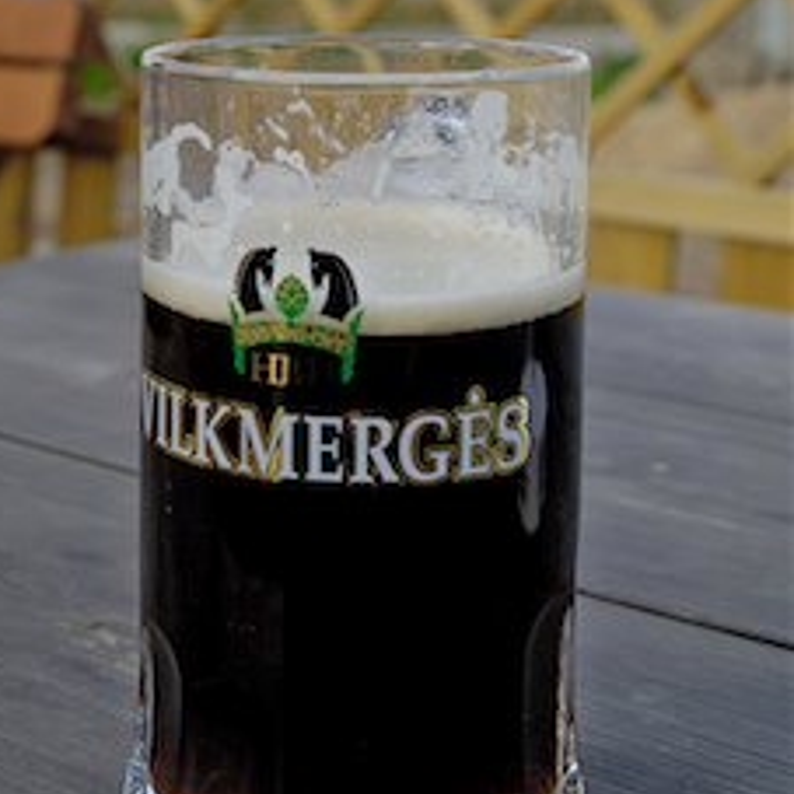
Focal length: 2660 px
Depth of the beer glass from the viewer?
457 millimeters
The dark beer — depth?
461 millimeters
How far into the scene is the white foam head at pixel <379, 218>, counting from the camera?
475 millimeters
